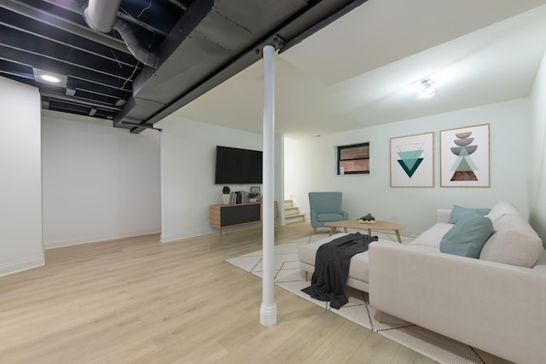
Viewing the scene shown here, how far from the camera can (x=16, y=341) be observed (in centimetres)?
162

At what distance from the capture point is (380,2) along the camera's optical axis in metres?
1.38

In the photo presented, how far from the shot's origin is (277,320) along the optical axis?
186 centimetres

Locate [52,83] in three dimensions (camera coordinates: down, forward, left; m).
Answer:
(-1.30, 2.87, 2.89)

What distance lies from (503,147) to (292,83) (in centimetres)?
384

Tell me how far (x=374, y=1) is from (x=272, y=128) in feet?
3.44

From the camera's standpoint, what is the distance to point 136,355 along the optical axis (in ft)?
4.91

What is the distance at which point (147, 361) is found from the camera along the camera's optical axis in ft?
4.74

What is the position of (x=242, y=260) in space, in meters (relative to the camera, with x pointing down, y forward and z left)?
(1.18, 3.29, 0.45)

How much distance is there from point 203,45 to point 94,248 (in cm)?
409

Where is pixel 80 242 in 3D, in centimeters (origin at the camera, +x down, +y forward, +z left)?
(116, 421, 369)

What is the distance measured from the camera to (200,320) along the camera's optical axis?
1.86 meters

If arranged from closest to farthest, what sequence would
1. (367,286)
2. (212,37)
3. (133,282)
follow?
1. (212,37)
2. (367,286)
3. (133,282)

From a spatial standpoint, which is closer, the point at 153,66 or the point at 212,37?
the point at 212,37

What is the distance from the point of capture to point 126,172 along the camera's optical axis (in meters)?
4.73

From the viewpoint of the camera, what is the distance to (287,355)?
1.49 m

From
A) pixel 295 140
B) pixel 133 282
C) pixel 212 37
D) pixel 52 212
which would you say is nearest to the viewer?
pixel 212 37

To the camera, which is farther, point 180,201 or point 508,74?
point 180,201

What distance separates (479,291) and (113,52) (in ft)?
12.2

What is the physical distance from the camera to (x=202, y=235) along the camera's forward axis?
4809mm

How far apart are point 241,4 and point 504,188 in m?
4.94

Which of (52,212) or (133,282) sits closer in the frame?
(133,282)

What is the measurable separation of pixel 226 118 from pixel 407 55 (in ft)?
11.1
